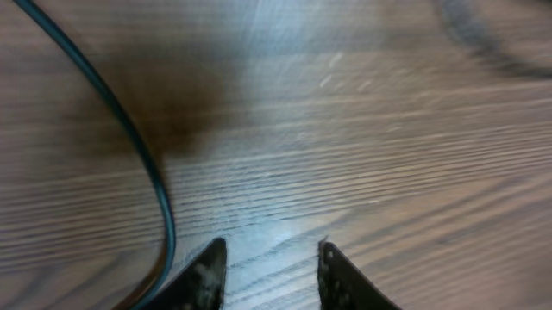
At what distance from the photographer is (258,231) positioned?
6.23 inches

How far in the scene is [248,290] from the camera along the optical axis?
16.7 centimetres

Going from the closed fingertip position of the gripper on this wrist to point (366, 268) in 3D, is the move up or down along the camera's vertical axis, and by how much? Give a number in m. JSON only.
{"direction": "down", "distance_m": 0.040}

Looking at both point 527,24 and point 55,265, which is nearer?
point 55,265

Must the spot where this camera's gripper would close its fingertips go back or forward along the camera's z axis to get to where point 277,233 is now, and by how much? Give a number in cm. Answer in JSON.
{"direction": "forward", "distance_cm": 6.6}

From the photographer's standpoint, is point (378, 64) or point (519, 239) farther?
point (519, 239)

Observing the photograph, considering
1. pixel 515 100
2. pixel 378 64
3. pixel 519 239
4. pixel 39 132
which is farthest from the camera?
pixel 519 239

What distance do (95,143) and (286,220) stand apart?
105 mm

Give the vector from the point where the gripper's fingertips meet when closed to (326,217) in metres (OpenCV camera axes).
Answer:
(0.030, 0.003, 0.070)

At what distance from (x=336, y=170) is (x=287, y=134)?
0.037 meters

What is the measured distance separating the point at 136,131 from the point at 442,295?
232 mm

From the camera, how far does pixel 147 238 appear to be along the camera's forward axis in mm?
146

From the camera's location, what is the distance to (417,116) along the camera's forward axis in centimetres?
16.2

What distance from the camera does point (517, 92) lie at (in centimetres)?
17.3

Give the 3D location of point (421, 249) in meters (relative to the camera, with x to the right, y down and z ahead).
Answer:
(0.098, 0.064, 0.188)

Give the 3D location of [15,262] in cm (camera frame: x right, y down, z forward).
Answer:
(-12.6, 5.2, 13.4)

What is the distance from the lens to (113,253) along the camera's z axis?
144 millimetres

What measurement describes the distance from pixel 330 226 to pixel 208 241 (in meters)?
0.072

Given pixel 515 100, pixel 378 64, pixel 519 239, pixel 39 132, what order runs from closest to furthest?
pixel 39 132
pixel 378 64
pixel 515 100
pixel 519 239

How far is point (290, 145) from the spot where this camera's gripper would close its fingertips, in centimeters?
6.7

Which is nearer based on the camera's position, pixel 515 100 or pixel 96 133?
pixel 96 133

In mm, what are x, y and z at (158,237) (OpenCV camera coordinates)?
(-62, 43, 147)

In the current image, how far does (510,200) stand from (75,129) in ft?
0.879

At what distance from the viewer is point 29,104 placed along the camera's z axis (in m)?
0.119

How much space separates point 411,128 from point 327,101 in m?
0.056

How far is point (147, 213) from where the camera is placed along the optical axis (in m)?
0.142

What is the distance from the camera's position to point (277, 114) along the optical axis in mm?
144
